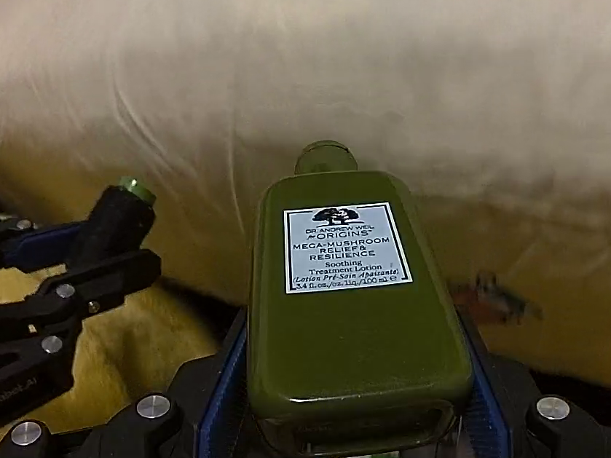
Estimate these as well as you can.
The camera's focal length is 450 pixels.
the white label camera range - 11 centimeters
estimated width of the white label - 3 centimeters
